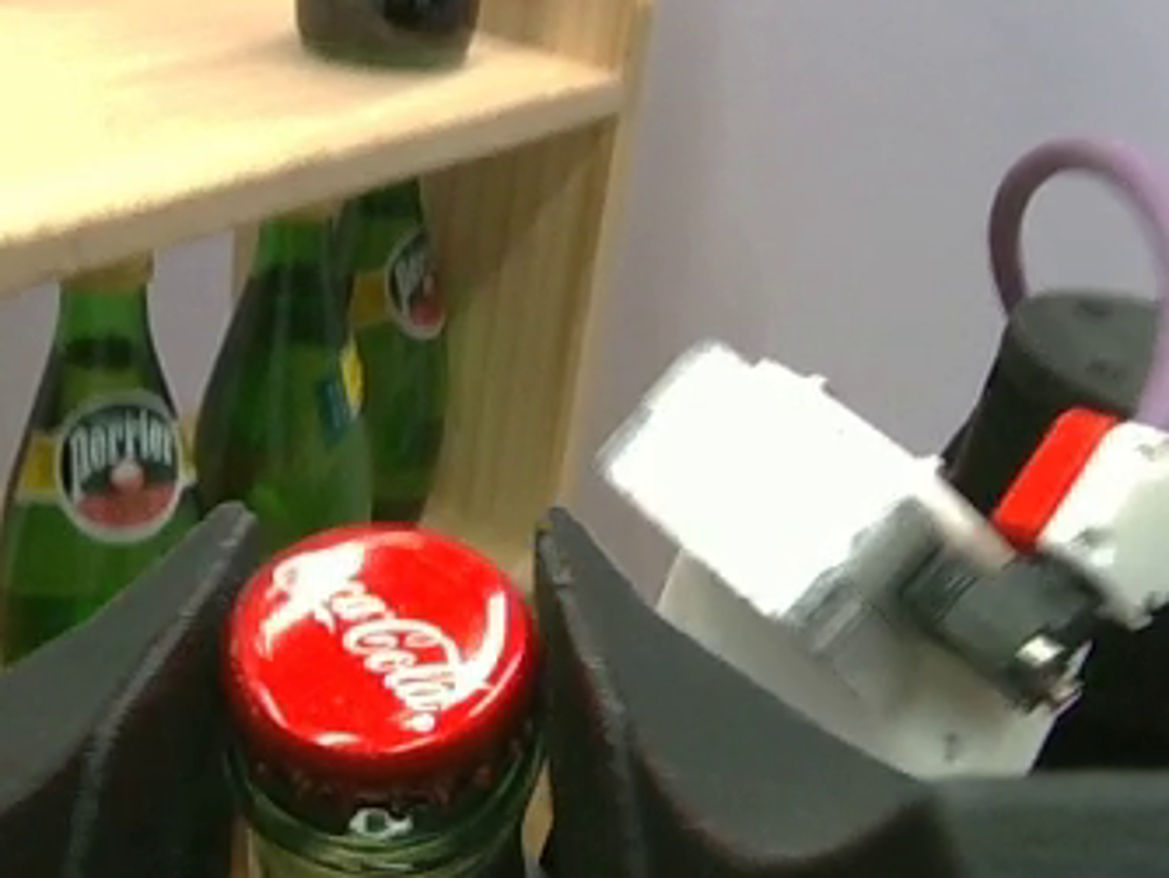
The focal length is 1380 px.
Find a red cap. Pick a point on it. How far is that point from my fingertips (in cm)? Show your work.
Where the fingertips would meet: at (391, 543), depth ~ 14.9 cm
Red cap: at (383, 641), depth ~ 12.4 cm
Forward = object depth - fingertip depth = 12.4 - 14.9 = -2.5 cm
Right of the fingertips ~ 0.0 cm
Down from the fingertips ~ 0.6 cm
Total distance = sqrt(forward**2 + right**2 + down**2) = sqrt((-2.5)**2 + 0.0**2 + 0.6**2) = 2.6 cm
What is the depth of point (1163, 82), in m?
0.573
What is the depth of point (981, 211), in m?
0.630
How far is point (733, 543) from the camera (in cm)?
16.7
